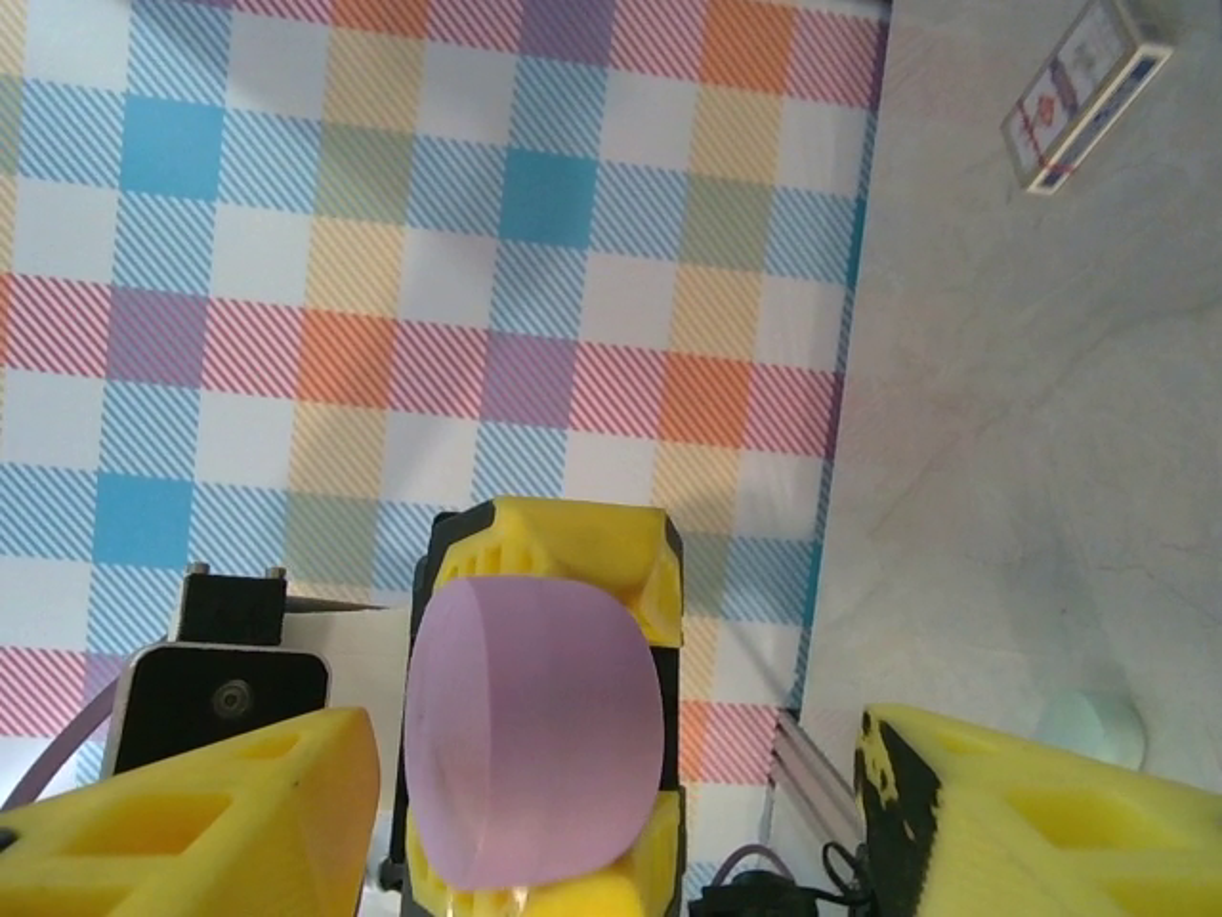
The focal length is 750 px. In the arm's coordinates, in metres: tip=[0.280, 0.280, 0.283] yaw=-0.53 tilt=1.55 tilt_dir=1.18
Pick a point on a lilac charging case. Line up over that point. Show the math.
Lilac charging case: pixel (531, 715)
Going straight down, the gripper lands at: (614, 744)
Gap right in the picture ≈ 0.006 m (measured in the arm's xy plane; from this camera angle, the point appears left of the landing spot)
Gap up in the picture ≈ -0.002 m
Picture right, in the arm's axes = (cos(yaw), sin(yaw)) = (cos(-0.53), sin(-0.53)) = (0.863, -0.506)
Picture up, in the arm's axes = (-sin(yaw), cos(yaw)) = (0.506, 0.863)
Move = gap right × picture right + gap up × picture up = 0.006 × (0.863, -0.506) + (-0.002) × (0.506, 0.863) = (0.004, -0.005) m
New position = tip + move = (0.280, 0.280) + (0.004, -0.005) = (0.284, 0.275) m
Length of the move = √(0.004² + (-0.005)²) = 0.006 m
Already lined up (within 0.02 m)? 0.006 < 0.02, so yes
